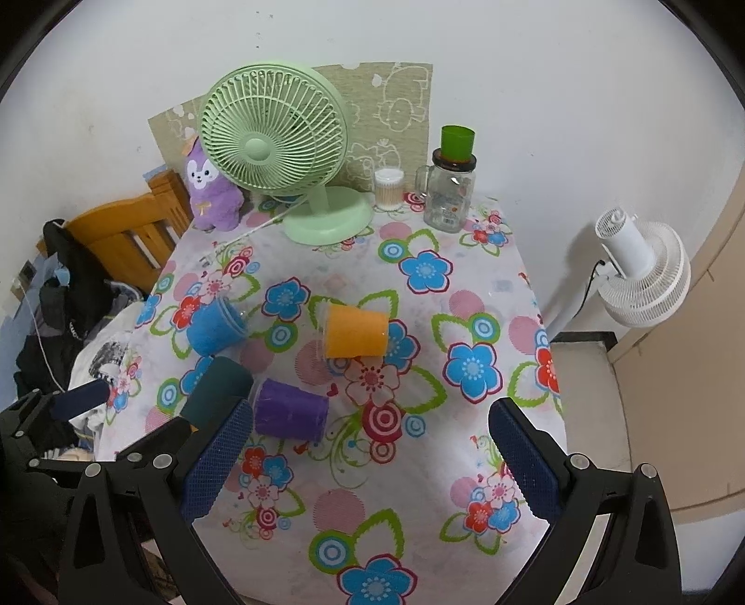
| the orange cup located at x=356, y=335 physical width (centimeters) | 7.5 |
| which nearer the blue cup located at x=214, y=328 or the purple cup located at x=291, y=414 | purple cup |
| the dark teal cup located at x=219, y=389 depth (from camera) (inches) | 11.7 |
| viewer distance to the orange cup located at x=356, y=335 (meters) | 0.324 |
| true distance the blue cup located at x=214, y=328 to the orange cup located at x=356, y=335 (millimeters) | 190 |
